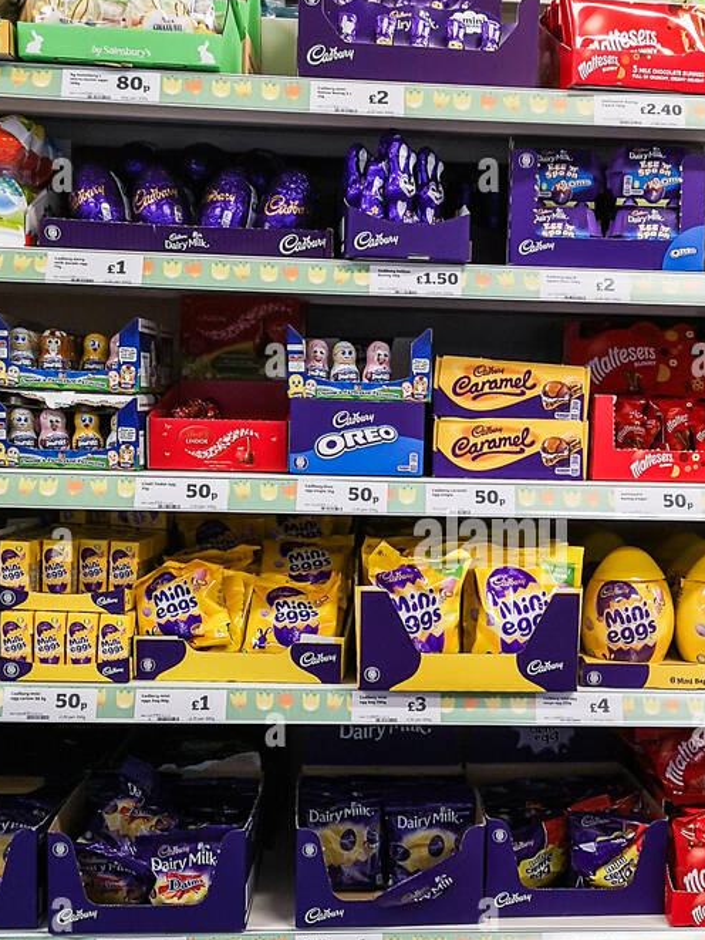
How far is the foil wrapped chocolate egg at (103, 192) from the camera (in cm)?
208.4
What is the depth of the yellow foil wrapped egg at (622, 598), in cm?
213.7
